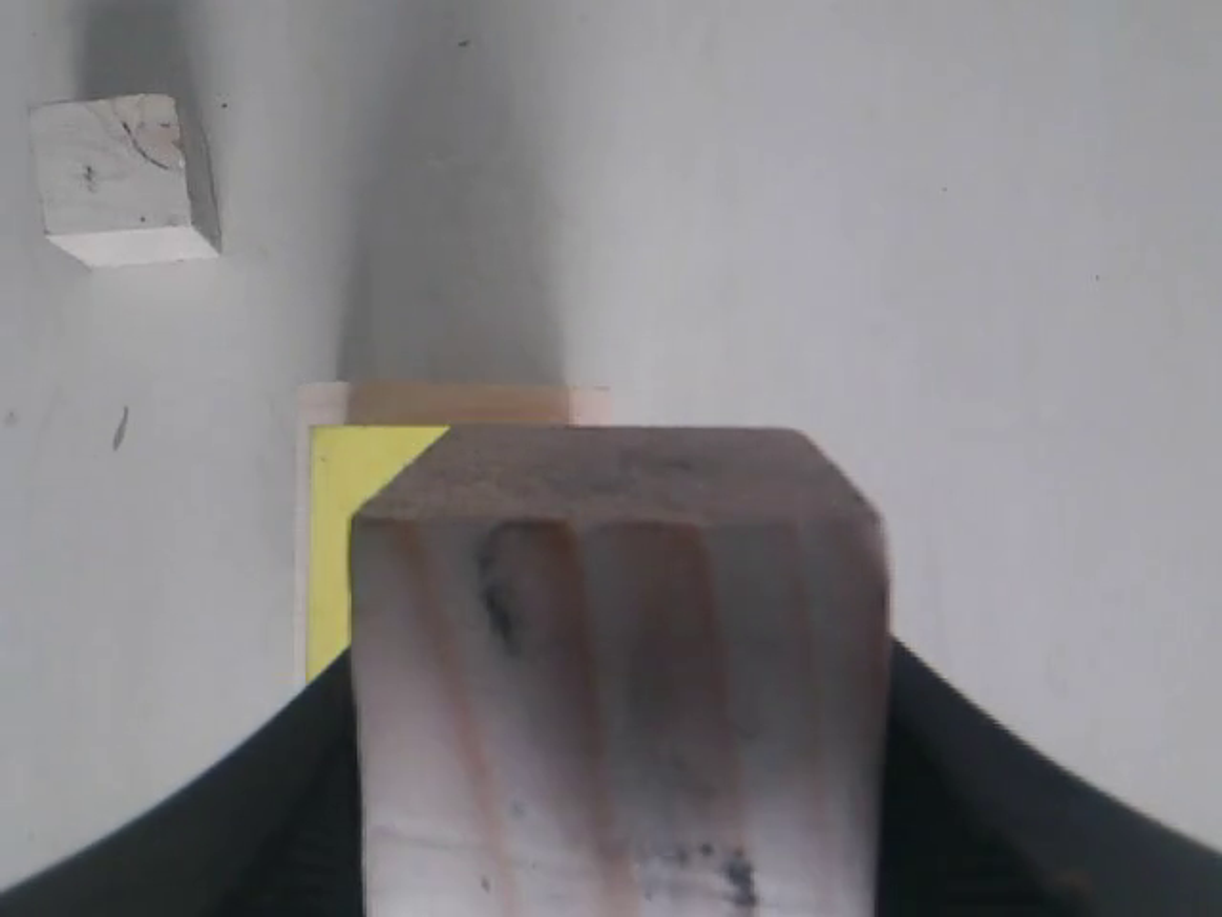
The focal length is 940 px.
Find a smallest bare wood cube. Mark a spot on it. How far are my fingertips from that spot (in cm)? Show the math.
Where the fingertips would meet: pixel (620, 685), depth ≈ 12.0 cm
Smallest bare wood cube: pixel (125, 182), depth ≈ 27.9 cm
Forward = object depth - fingertip depth = 27.9 - 12.0 = 15.9 cm
Right of the fingertips ≈ -14.3 cm
Down from the fingertips ≈ -10.4 cm
Distance = √(forward² + right² + down²) = √(15.9² + (-14.3)² + (-10.4)²) = 23.8 cm
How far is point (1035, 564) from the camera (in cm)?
36.4
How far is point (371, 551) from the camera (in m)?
0.08
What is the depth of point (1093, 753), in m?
0.36
